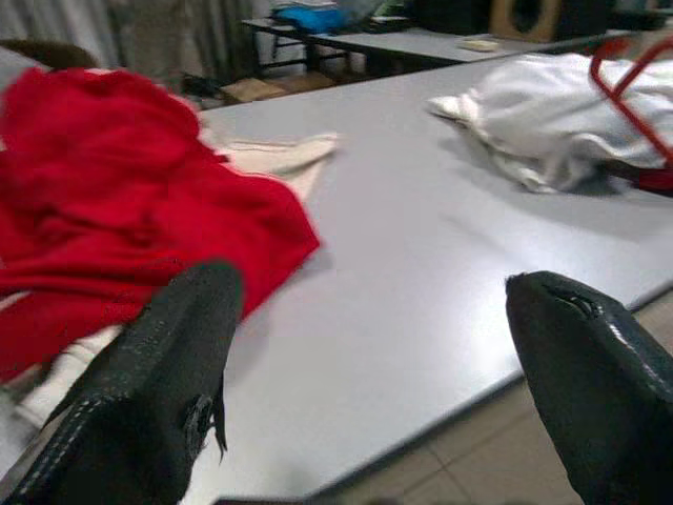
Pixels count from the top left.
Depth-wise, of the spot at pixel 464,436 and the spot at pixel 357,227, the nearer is the spot at pixel 464,436.
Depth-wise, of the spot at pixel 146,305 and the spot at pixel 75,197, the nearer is the spot at pixel 146,305.
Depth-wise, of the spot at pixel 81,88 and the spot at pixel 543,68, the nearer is the spot at pixel 81,88.
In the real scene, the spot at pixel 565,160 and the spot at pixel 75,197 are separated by 17 inches, point to point.
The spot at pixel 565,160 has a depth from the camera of 16 inches.
